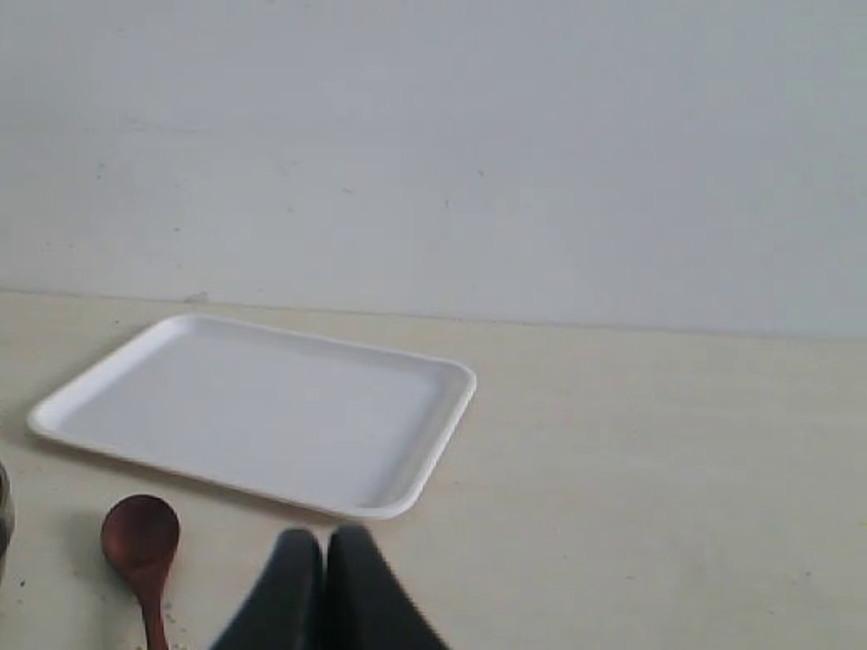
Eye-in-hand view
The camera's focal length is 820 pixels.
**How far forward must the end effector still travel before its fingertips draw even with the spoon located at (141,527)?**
10.7 in

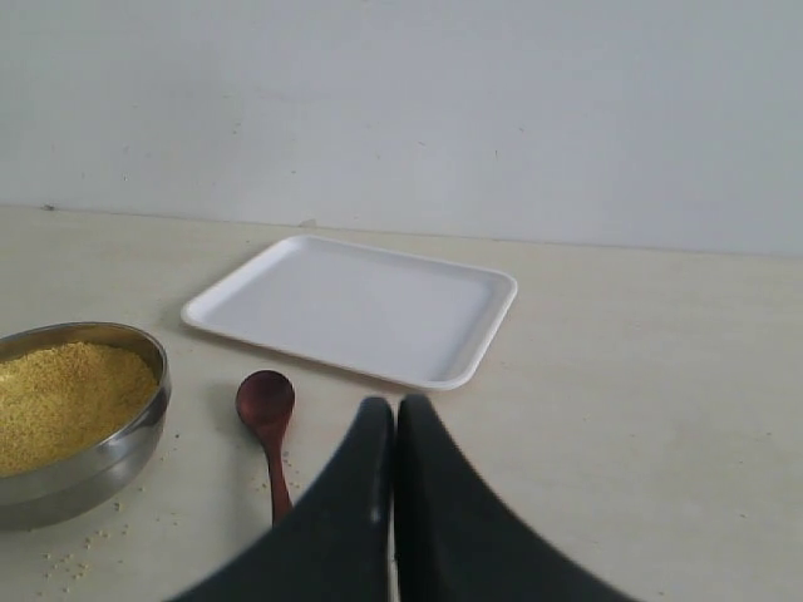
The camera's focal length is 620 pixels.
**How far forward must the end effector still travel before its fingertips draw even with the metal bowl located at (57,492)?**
6.1 in

